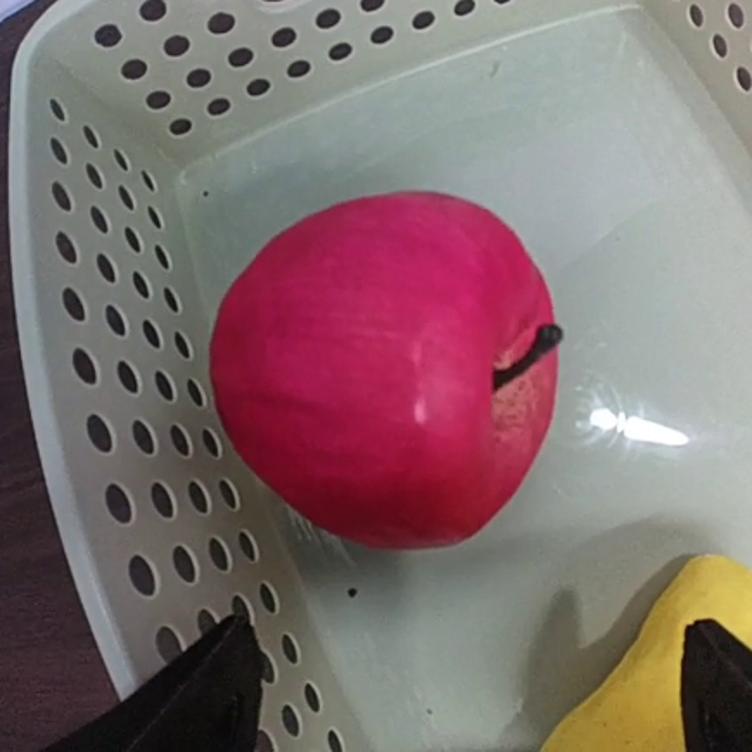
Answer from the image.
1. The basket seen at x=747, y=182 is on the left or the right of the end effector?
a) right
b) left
a
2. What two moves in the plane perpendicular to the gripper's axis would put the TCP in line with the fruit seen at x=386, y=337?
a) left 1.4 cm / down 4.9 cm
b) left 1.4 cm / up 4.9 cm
b
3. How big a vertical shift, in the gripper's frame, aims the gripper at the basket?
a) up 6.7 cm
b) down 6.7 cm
a
